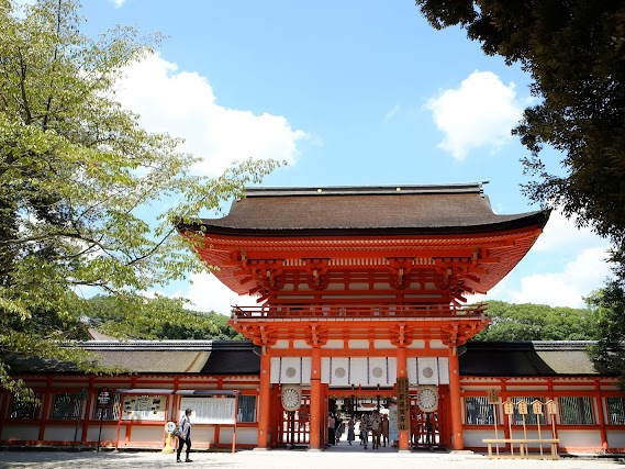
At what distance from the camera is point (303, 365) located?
16.3m

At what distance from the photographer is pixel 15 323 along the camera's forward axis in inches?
697

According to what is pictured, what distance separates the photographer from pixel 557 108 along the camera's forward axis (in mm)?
6715

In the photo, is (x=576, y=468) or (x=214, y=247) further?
(x=214, y=247)

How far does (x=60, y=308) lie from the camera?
36.2ft

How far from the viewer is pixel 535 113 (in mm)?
8766

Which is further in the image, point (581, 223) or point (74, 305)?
point (74, 305)

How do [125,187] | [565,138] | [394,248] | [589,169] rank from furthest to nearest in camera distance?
1. [394,248]
2. [125,187]
3. [565,138]
4. [589,169]

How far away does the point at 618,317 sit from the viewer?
619 inches

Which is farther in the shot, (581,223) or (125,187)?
(125,187)

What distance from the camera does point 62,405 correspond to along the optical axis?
18055mm

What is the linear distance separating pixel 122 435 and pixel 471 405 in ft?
38.5

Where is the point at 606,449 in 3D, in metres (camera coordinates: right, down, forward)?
(9.28, 6.79, 15.85)

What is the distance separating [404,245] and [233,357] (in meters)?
7.64

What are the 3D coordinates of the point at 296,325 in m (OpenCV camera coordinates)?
(-0.51, 2.83, 15.85)

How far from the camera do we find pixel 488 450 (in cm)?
1521

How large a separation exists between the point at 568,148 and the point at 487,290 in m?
13.9

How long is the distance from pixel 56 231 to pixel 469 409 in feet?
43.6

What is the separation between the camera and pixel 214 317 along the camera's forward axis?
76.5 m

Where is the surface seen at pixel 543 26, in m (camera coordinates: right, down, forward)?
(2.87, -2.58, 6.27)

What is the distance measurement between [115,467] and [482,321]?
10.6 metres

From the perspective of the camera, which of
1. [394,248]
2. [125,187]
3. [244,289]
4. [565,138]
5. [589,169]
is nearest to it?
[589,169]

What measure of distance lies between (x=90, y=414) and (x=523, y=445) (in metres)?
14.3
